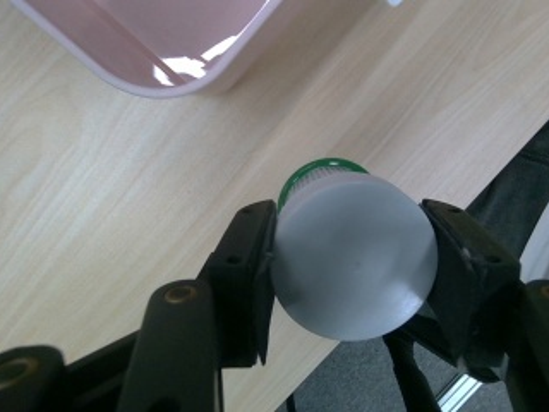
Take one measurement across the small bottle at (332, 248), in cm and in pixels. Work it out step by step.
True size ~ 4.0 cm
Edges: (274, 241), (436, 261)
Apparent size = sqrt((436 - 274)**2 + (261 - 241)**2) = 163 px
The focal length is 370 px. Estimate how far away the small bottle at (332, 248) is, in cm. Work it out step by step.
Distance = focal length * true size / apparent size = 370 * 4.0 / 163 = 9.1 cm
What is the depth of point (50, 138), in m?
0.221
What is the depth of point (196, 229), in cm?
25.0
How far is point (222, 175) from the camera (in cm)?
24.4
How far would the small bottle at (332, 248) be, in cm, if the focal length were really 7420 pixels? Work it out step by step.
Distance = focal length * true size / apparent size = 7420 * 4.0 / 163 = 182.1 cm
